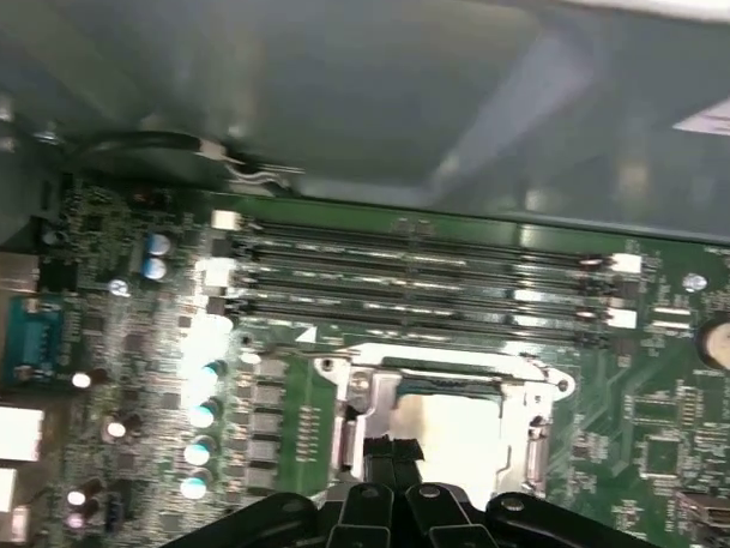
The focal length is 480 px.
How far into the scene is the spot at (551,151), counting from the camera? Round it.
11 cm
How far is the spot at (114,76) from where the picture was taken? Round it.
10 cm
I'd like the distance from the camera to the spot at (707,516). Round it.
18 cm
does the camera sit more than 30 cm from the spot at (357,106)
No
